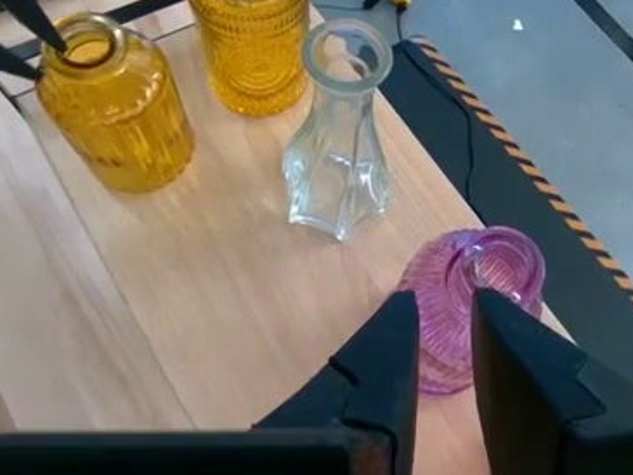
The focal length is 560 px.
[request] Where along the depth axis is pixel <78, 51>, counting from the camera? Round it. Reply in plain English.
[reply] The camera is 10 inches from pixel <78, 51>.
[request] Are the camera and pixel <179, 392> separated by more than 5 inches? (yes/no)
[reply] yes
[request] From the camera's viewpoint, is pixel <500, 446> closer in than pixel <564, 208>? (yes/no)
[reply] yes
